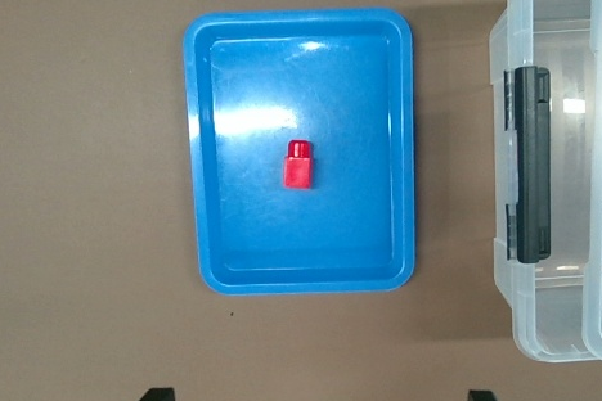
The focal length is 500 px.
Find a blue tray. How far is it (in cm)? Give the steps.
Location: (320, 77)
Edges: (296, 12), (304, 292)
Size in the image = sqrt((304 - 296)^2 + (292 - 12)^2) = 280 px
True size ≈ 32.9 cm
Depth = focal length * true size / size in the image = 500 * 32.9 / 280 = 58.8 cm
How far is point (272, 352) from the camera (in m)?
0.657
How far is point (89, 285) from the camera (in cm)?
63.9
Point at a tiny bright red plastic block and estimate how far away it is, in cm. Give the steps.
Location: (299, 161)
Edges: (297, 140), (297, 188)
Size in the image = 188 - 140 = 48 px
True size ≈ 5.7 cm
Depth = focal length * true size / size in the image = 500 * 5.7 / 48 = 59.4 cm
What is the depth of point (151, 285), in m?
0.641
